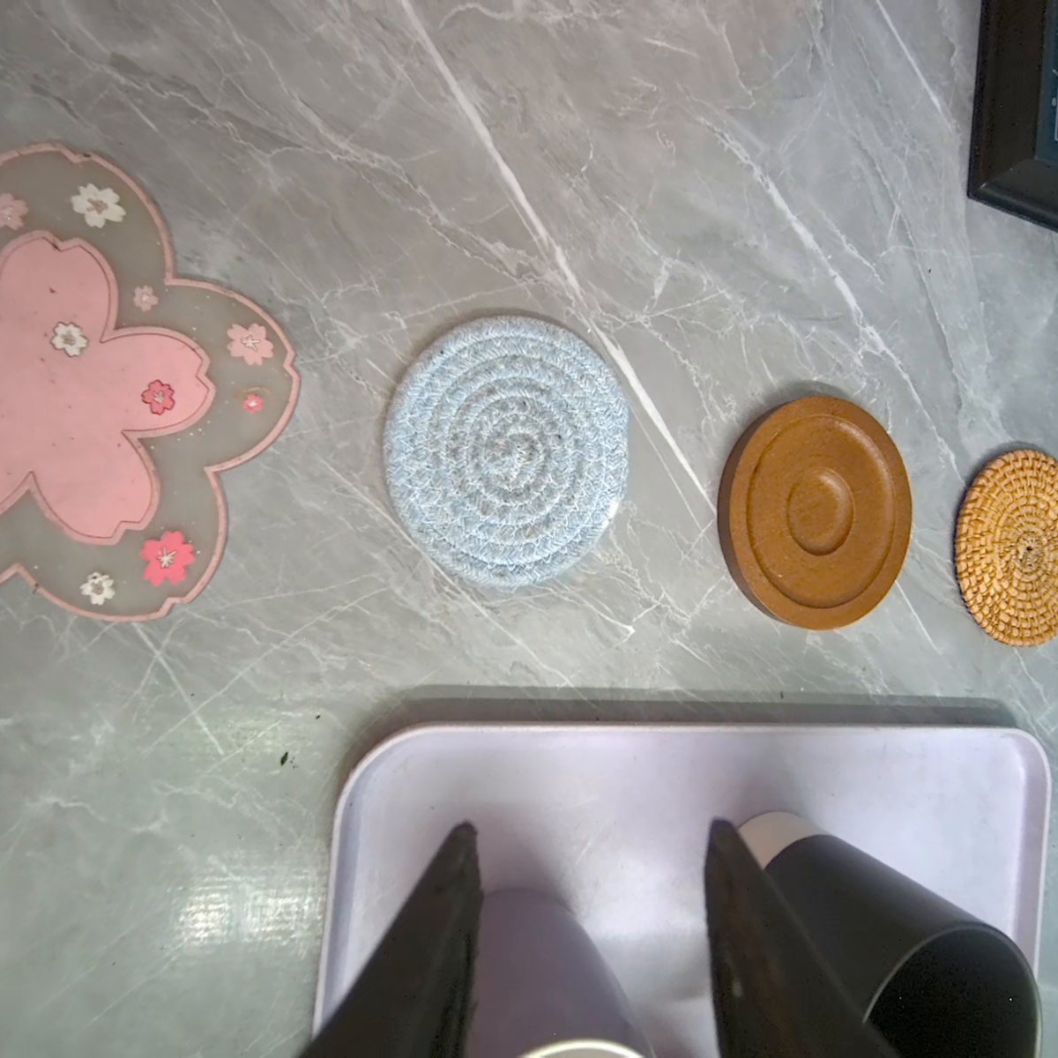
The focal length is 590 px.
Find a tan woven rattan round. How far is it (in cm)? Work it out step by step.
Location: (1025, 547)
Opposite edges: (1024, 449), (1024, 646)
Span in the image = 646 - 449 = 197 px
True span ≈ 10.8 cm
Depth = focal length * true span / span in the image = 590 * 10.8 / 197 = 32.3 cm
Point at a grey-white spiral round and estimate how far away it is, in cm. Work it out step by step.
Location: (505, 452)
Opposite edges: (382, 452), (628, 452)
Span in the image = 628 - 382 = 246 px
True span ≈ 10.4 cm
Depth = focal length * true span / span in the image = 590 * 10.4 / 246 = 24.9 cm
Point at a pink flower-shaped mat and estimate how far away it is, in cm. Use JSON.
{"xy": [33, 384], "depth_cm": 20.4}
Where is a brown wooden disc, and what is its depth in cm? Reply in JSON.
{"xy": [815, 512], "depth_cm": 30.1}
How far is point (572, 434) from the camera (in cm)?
26.0
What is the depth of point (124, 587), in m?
0.213
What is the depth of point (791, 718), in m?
0.303
